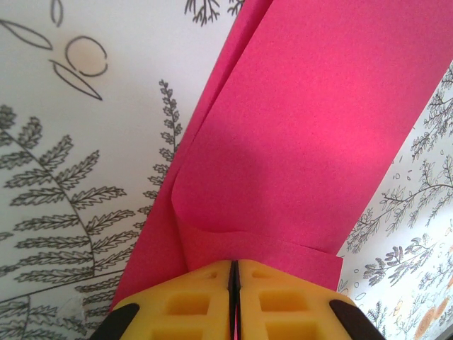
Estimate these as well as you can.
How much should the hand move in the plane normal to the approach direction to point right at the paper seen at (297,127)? right 0.8 in, up 1.8 in
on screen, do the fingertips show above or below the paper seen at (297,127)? below
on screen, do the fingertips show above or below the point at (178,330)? above
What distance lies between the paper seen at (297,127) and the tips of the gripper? 2.1 in
